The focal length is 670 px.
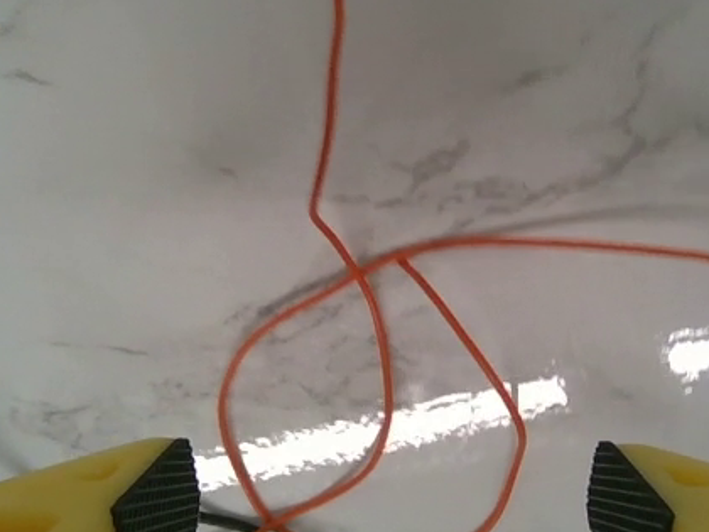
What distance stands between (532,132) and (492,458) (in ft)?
0.26

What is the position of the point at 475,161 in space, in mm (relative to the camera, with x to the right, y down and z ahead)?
(27, -23, 145)

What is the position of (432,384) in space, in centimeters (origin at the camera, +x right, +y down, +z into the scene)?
(1.9, 2.8, 16.2)

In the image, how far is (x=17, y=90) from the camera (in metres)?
0.16

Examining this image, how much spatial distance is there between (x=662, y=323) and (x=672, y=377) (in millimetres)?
14

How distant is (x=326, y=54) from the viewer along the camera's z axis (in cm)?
14.4

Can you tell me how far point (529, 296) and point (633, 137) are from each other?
0.04m

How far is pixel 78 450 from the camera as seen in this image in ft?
0.61

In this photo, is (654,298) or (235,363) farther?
(235,363)

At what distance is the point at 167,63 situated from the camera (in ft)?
0.49

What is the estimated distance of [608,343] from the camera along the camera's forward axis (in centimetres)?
15.2

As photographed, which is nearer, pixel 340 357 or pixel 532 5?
pixel 532 5

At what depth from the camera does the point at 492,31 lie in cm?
13.7

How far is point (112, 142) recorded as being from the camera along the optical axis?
0.16m

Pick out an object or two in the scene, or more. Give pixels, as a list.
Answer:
- orange cable (377, 367)

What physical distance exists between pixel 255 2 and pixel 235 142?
3.1 cm

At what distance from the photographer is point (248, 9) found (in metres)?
0.14
